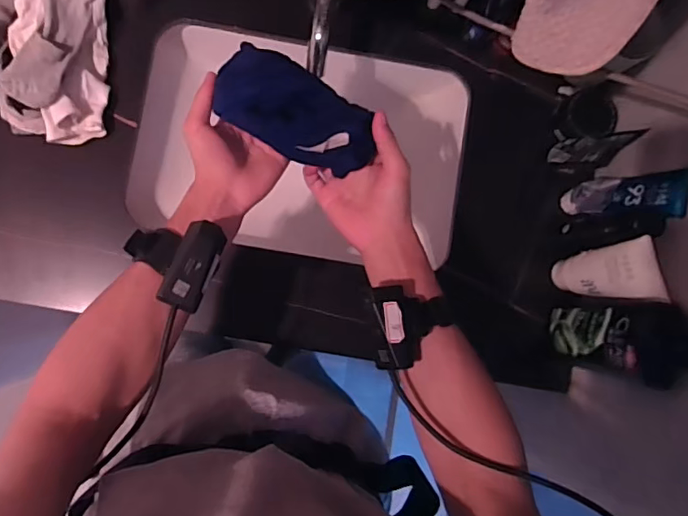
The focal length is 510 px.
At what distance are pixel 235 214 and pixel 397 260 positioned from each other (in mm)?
156

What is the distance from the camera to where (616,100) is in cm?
69.5

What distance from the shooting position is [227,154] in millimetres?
464

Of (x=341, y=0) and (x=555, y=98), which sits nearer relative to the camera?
(x=341, y=0)

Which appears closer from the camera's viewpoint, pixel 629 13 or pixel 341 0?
pixel 629 13

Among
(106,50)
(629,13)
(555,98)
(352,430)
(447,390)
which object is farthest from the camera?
(555,98)

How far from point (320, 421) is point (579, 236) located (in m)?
0.390

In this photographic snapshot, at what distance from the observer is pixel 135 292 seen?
397 millimetres

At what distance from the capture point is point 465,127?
0.712 m

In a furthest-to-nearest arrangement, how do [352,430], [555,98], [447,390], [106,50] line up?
1. [555,98]
2. [106,50]
3. [352,430]
4. [447,390]

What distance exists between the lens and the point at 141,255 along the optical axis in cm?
42.2

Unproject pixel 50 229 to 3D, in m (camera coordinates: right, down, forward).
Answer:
(-0.382, -0.036, 0.627)

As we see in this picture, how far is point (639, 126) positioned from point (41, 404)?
2.252 feet

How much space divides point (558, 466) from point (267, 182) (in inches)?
21.38

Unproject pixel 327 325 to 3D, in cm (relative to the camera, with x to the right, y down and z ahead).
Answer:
(-2.5, 8.5, 64.8)

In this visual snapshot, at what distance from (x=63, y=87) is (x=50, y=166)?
108mm

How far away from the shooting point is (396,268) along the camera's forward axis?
480 millimetres

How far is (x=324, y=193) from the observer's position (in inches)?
20.70

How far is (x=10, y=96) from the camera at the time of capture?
55.0 cm

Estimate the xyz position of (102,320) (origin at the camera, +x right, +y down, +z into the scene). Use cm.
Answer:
(-18.7, 4.7, 37.7)

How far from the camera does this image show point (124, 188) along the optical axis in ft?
2.123

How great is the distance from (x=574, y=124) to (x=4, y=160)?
735mm

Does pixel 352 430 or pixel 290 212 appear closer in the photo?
pixel 352 430
